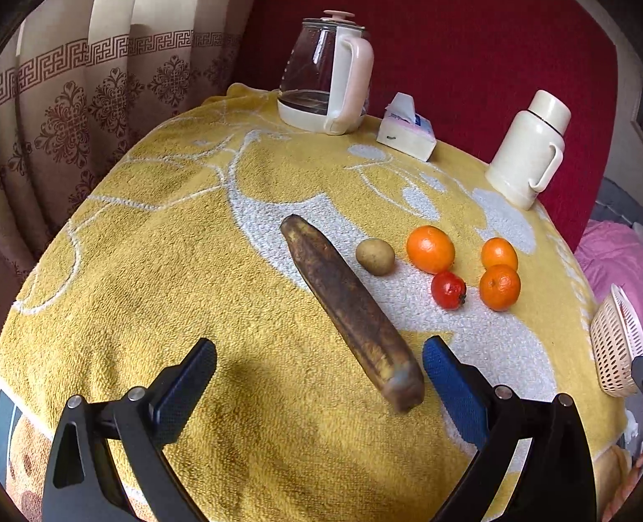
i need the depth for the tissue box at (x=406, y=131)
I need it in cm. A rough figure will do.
35 cm
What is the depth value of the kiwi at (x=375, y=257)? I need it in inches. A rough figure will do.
7 in
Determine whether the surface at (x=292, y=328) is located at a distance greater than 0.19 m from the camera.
No
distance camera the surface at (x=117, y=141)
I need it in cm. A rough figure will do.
34 cm
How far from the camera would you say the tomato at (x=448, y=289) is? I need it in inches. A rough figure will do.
7 in
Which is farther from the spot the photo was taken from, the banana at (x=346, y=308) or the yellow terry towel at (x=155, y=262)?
The yellow terry towel
